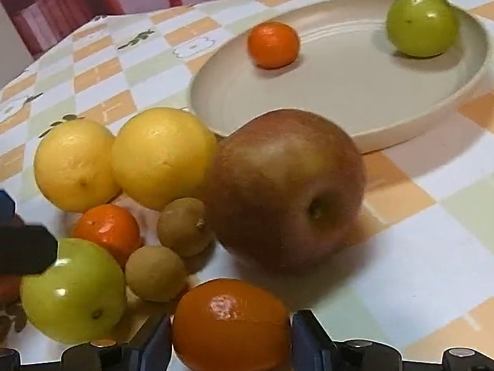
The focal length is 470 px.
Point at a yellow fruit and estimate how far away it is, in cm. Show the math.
Location: (164, 151)
Edges: (141, 204), (179, 110)
Span in pixels = sqrt((179 - 141)**2 + (204 - 110)**2) = 101 px
Real span ~ 5.2 cm
Distance = focal length * real span / span in pixels = 470 * 5.2 / 101 = 24.2 cm
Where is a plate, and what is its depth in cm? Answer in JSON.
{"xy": [349, 74], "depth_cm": 29.7}
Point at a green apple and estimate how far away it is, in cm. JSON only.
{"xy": [423, 26], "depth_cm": 26.1}
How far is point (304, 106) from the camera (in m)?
0.288
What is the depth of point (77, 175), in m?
0.253
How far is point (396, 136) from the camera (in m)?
0.218
